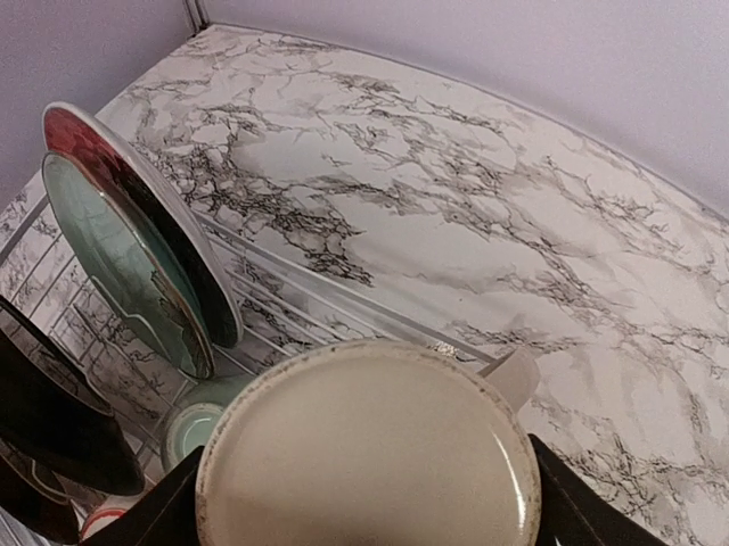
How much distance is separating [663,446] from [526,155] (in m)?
0.340

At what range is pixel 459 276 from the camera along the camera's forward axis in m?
0.342

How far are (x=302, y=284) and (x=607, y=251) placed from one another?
307 mm

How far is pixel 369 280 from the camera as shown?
13.63 inches

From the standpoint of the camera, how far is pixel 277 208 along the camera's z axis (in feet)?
1.278

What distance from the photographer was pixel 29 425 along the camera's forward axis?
0.128 metres

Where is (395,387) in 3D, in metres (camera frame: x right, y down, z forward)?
(0.008, 0.024, 0.079)

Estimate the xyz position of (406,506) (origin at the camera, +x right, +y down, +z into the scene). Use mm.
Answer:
(11, 50, 72)

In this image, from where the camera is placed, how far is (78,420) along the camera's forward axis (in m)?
0.165

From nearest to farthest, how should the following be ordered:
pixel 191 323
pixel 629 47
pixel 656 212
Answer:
pixel 191 323, pixel 629 47, pixel 656 212

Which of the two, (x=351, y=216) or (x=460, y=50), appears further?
(x=460, y=50)

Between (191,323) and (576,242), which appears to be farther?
(576,242)

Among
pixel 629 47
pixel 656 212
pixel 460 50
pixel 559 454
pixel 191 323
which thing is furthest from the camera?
pixel 460 50

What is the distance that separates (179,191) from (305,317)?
22.2cm

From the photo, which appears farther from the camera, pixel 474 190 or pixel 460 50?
pixel 460 50

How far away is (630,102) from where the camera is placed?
1.213 feet

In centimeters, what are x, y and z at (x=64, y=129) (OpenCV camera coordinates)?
(-16.0, -7.8, 16.5)

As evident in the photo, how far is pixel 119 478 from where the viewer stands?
0.178 metres

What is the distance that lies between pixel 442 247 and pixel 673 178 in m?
0.358

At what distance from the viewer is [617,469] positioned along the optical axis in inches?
9.79

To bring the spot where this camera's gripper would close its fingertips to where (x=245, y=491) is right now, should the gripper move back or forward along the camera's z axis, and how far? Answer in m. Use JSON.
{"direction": "back", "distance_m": 0.022}

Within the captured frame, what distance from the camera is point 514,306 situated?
32.6 cm

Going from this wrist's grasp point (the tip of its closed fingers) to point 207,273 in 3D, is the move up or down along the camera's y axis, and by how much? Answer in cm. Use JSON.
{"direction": "up", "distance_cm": 5.0}

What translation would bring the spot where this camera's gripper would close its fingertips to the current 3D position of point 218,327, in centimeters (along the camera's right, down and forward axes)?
(-8.6, -1.7, 13.7)

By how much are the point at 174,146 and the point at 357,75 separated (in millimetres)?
262

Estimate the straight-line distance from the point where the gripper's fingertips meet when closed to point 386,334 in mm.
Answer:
228

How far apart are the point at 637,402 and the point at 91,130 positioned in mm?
437
